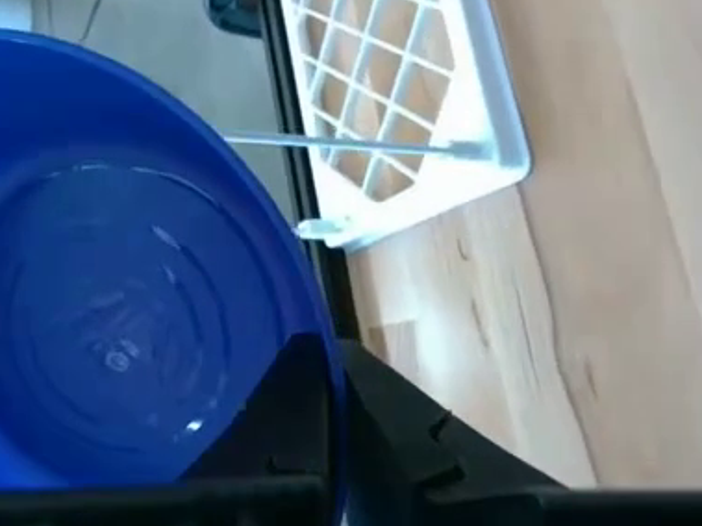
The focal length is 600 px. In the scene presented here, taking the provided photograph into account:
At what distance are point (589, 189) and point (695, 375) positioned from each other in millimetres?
73

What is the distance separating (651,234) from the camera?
8.70 inches

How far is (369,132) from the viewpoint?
32.2cm

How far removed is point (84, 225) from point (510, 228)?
18.8 centimetres

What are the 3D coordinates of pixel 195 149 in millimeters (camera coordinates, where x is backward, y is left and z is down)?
(-111, 30, -22)

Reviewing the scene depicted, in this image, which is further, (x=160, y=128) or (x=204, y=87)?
(x=204, y=87)

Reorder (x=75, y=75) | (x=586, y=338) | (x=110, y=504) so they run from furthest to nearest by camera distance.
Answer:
(x=586, y=338) → (x=75, y=75) → (x=110, y=504)

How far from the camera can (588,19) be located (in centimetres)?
23.3

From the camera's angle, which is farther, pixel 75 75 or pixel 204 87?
pixel 204 87

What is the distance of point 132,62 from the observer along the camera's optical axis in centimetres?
317.6

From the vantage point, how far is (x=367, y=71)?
32.0cm

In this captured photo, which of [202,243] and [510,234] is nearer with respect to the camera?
[202,243]

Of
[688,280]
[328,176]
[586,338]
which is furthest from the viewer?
[328,176]

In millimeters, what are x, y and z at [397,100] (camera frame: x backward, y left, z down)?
(-303, -22, -81)

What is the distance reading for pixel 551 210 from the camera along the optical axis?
25.1 centimetres

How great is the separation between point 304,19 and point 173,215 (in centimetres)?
27.3

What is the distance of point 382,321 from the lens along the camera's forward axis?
339mm

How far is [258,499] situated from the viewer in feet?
0.118

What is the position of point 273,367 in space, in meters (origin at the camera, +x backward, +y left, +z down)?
(-0.091, 0.012, 0.016)

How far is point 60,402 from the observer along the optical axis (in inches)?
5.39

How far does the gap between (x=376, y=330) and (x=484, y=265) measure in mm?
86

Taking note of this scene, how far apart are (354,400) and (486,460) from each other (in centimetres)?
2.3

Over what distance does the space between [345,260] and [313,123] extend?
8.3cm
